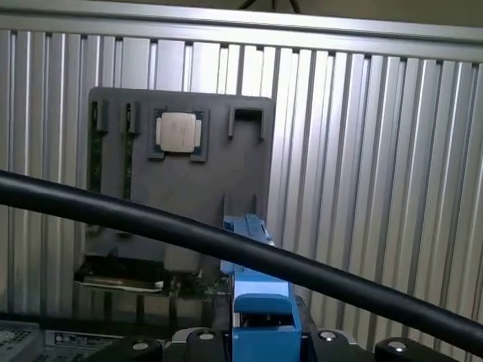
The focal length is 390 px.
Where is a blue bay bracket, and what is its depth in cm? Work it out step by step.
Pixel: (266, 350)
Endpoints: (232, 339), (300, 331)
Apparent size = √((300 − 232)² + (339 − 331)²) = 68 px
True size ≈ 2.0 cm
Depth = focal length × true size / apparent size = 390 × 2.0 / 68 = 11.5 cm
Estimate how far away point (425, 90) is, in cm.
43.8
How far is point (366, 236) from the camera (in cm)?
45.6
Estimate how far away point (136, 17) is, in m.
0.43
